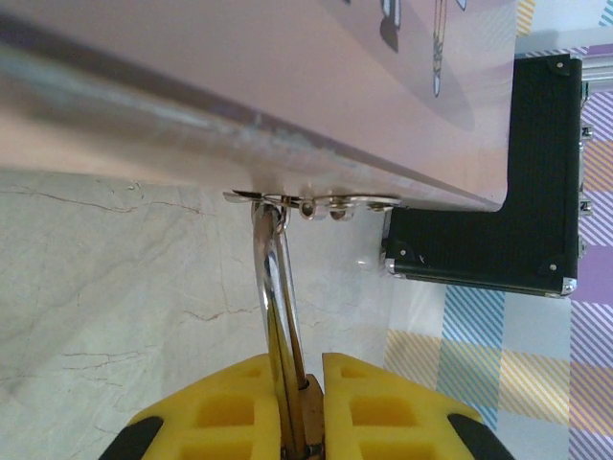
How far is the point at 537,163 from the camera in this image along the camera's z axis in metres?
0.434

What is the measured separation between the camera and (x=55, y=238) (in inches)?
4.36

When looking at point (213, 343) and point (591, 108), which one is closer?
point (213, 343)

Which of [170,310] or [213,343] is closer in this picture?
[170,310]

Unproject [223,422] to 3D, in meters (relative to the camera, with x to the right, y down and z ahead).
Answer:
(-0.015, 0.036, 0.071)

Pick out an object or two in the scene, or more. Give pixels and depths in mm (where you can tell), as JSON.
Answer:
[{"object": "padlock", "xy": [279, 316], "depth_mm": 69}, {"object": "small metal hasp", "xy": [316, 201]}]

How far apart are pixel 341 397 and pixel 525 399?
2.001 ft

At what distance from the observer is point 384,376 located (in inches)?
3.01

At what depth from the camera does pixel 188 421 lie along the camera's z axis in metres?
0.063

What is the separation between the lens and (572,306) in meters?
0.553

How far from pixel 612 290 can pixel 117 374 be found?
65.9cm

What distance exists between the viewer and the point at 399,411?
0.234ft

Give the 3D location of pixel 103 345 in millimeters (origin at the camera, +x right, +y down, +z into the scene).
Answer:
(-68, 39, 129)

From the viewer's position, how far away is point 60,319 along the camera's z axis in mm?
114

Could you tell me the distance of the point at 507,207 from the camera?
434mm

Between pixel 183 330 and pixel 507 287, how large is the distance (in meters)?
0.385

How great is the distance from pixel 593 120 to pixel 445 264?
419mm

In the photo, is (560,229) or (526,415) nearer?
(560,229)
